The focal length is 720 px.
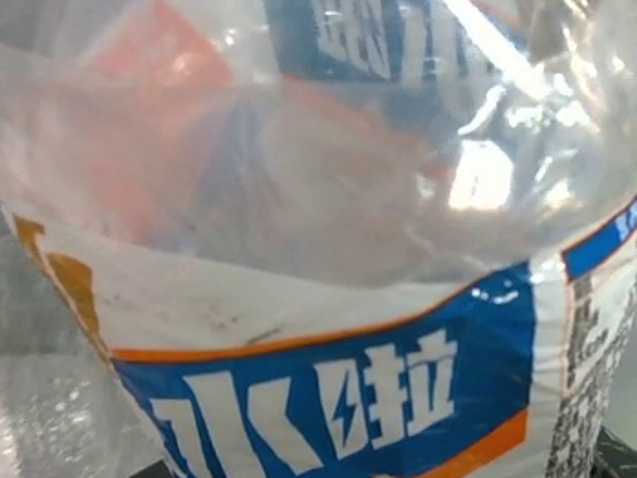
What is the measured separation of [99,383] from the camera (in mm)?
356

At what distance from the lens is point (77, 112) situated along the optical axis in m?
0.078

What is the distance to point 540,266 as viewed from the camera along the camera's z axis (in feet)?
0.193

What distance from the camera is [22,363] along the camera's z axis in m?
0.313

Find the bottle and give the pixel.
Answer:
(372, 328)
